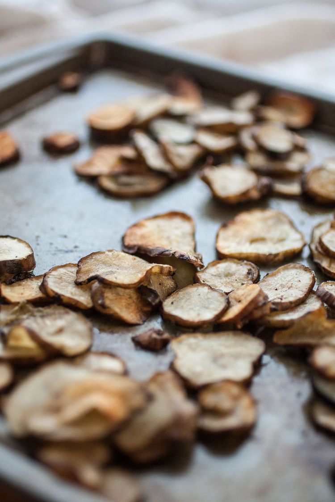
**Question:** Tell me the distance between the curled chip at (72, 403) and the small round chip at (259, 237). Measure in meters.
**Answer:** The distance is about 0.150 m.

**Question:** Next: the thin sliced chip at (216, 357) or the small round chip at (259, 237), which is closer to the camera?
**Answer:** Should be the thin sliced chip.

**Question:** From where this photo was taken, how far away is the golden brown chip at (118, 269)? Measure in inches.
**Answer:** Approximately 13.8 in.

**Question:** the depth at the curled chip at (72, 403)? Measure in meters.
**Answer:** Close to 0.278 m.

